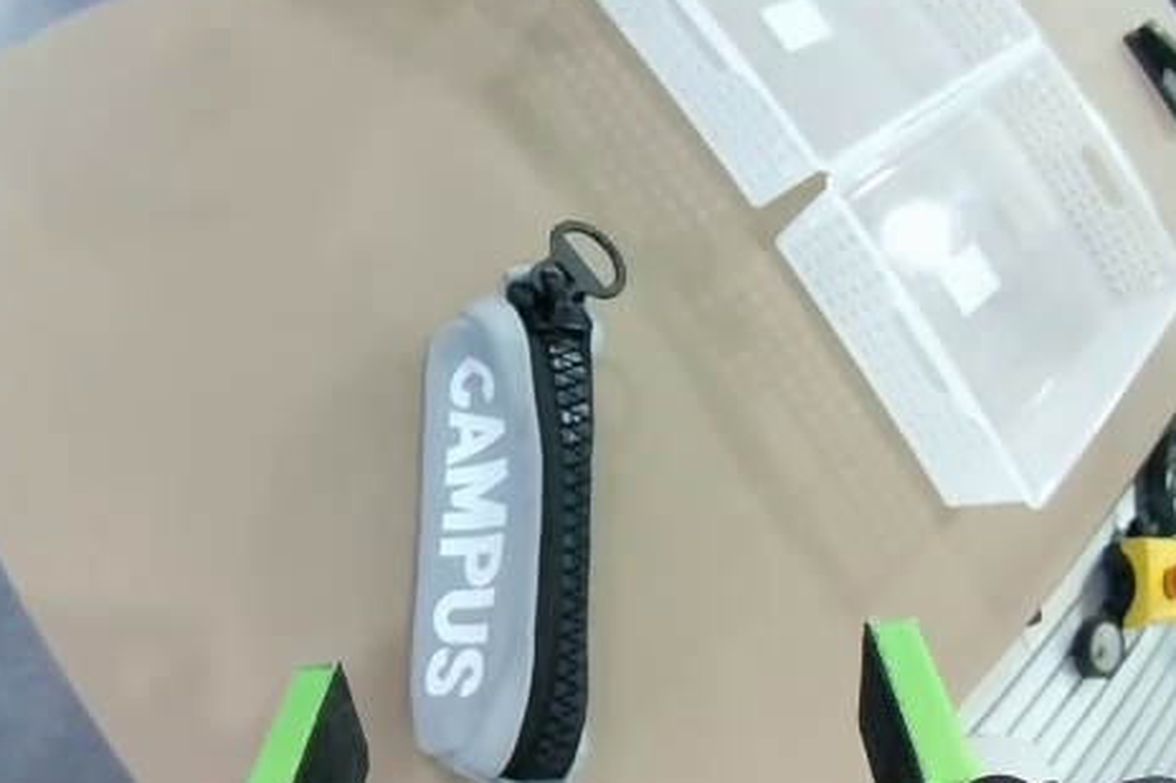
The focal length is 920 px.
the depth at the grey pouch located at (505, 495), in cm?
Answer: Roughly 37.9 cm from the viewpoint.
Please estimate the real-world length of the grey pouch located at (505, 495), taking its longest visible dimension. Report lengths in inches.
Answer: close to 8.3 in
